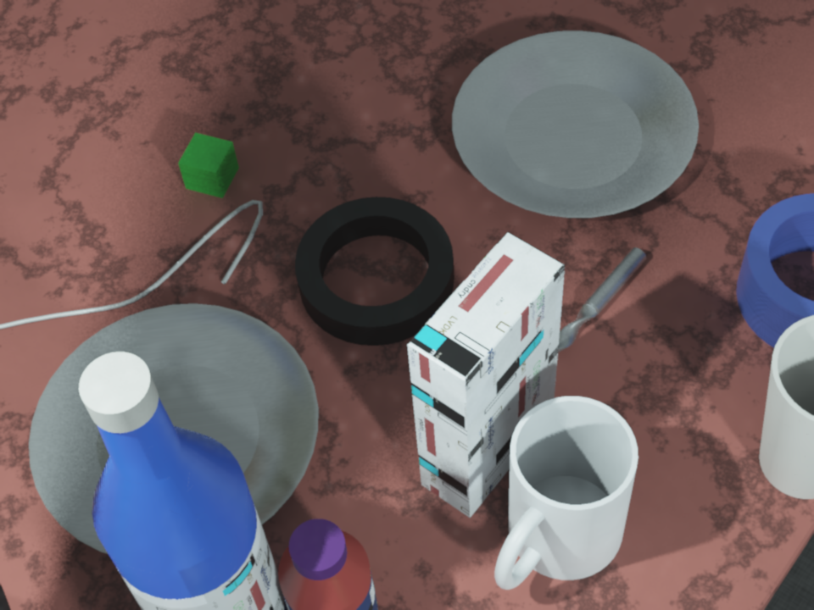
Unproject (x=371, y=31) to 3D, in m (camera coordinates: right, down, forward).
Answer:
(-0.028, -0.219, 1.087)

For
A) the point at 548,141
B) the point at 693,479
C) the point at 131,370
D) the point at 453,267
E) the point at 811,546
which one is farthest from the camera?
the point at 811,546

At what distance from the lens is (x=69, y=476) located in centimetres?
87.0

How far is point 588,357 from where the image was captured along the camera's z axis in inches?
35.91

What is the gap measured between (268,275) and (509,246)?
26.1cm

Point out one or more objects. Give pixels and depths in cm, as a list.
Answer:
- plate (575, 124): 101.8 cm

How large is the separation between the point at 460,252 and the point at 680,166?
16.9cm

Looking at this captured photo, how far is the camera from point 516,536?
0.751m

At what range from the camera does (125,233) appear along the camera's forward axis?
98.9cm

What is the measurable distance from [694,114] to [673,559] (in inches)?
13.44

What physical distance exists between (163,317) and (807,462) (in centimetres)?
43.1

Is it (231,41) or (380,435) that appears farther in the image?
(231,41)

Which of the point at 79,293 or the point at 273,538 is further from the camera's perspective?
the point at 79,293

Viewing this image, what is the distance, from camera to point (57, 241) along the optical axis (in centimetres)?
98.8

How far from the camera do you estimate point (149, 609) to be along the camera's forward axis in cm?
70.2

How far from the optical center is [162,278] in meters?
0.962

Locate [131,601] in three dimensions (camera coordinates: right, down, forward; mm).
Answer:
(-169, 183, 834)

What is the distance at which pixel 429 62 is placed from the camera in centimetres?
106.6
